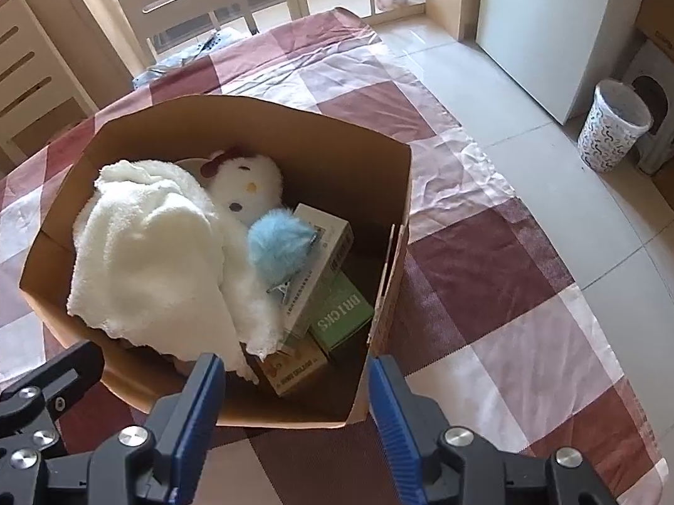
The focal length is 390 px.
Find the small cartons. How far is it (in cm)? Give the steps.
Position in the image: (334, 310)
Endpoints: (310, 333), (360, 292)
Span in the image = sqrt((360 - 310)^2 + (333 - 292)^2) = 65 px
Physical span: about 4.3 cm
Distance from the camera = focal length * physical span / span in the image = 390 * 4.3 / 65 = 25.8 cm
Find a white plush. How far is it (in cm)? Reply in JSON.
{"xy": [249, 188], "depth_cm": 25.4}
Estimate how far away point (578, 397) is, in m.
0.254
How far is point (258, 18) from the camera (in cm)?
179.4
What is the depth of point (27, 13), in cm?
72.2
